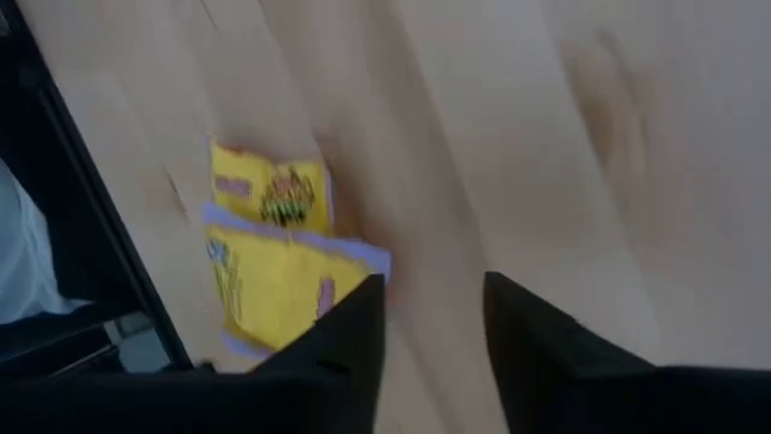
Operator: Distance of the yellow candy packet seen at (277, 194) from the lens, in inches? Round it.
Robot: 6 inches
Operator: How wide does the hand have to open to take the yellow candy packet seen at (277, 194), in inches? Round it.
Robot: 1 inch
